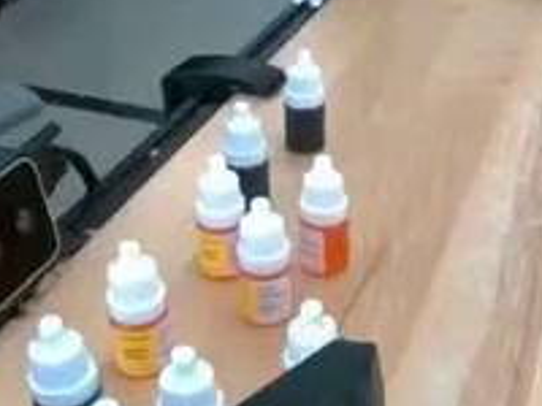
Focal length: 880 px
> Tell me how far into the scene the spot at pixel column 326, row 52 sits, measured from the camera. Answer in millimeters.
524 mm
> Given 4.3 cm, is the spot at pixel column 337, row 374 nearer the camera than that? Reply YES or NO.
NO
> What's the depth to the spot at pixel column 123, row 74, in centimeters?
237.5 cm
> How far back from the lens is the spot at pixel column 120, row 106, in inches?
87.7 in
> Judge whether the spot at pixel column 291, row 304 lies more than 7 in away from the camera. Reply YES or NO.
YES
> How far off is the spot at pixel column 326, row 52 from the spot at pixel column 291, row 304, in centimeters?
22.9 cm
